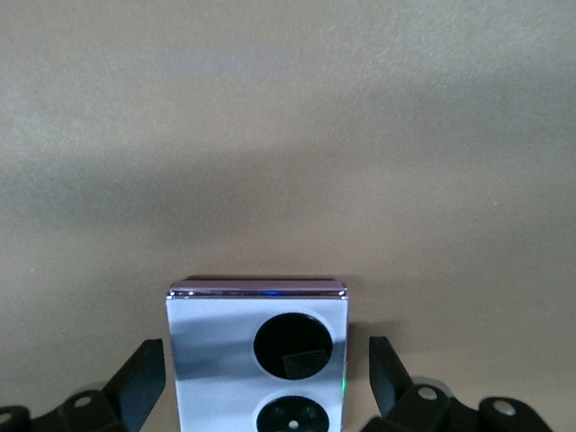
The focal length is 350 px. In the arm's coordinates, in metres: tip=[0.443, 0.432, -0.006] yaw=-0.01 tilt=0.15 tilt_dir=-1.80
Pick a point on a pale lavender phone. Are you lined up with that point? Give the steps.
Pale lavender phone: pixel (256, 359)
Where the gripper would land: (267, 344)
Offset right in the image ≈ -0.002 m
Offset up in the image ≈ 0.010 m (as if seen from straight overhead; perspective puts the point's pixel below the landing spot)
Image right, in the arm's axes = (cos(yaw), sin(yaw)) = (cos(-0.01), sin(-0.01)) = (1.000, -0.010)
Image up, in the arm's axes = (-sin(yaw), cos(yaw)) = (0.010, 1.000)
Move = offset right × image right + offset up × image up = -0.002 × (1.000, -0.010) + 0.010 × (0.010, 1.000) = (-0.002, 0.010) m
Target = tip + move = (0.443, 0.432) + (-0.002, 0.010) = (0.441, 0.442) m
Length of the move = √((-0.002)² + 0.010²) = 0.010 m
Lined up (within 0.02 m)? 0.010 < 0.02, so yes
